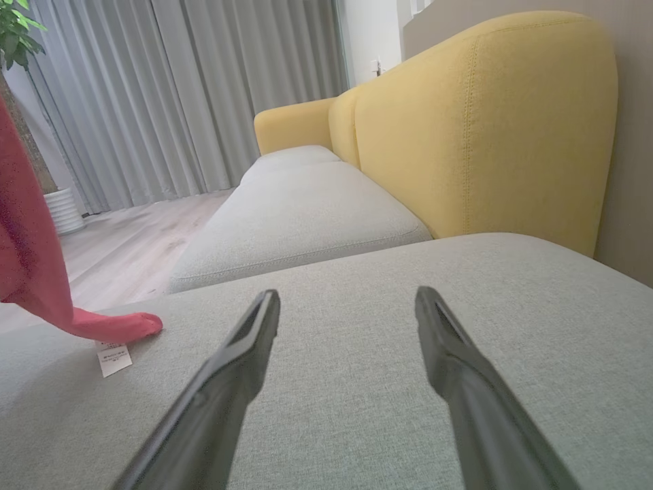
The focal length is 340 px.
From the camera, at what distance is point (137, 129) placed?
354.6 cm

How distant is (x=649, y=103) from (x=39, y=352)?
0.947m

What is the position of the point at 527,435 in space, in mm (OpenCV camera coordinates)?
(37, 35, 56)

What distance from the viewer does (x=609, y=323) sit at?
10.70 inches

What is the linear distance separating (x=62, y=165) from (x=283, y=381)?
4177mm

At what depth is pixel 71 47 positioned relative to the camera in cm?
324.4

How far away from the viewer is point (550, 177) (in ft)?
1.936

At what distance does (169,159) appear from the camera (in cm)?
363.7

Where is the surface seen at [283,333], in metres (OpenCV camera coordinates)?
(-0.042, 0.087, 0.324)

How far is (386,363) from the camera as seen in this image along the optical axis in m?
0.268

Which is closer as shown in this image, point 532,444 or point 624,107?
point 532,444

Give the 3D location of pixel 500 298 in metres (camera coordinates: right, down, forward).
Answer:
(0.177, 0.054, 0.327)

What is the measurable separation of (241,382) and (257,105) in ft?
12.695

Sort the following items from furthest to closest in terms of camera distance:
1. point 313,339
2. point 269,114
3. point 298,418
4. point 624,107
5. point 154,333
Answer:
point 269,114 → point 624,107 → point 154,333 → point 313,339 → point 298,418

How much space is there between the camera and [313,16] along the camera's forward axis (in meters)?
3.392

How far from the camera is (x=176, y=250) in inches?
78.93

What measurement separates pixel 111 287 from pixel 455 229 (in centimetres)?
163.8

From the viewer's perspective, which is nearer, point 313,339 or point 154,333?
point 313,339

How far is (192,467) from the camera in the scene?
2.22 inches

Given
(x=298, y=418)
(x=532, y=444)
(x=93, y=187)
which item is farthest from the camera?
(x=93, y=187)

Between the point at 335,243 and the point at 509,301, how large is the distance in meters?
0.383

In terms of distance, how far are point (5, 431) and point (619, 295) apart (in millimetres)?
571

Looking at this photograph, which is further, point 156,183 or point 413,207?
point 156,183
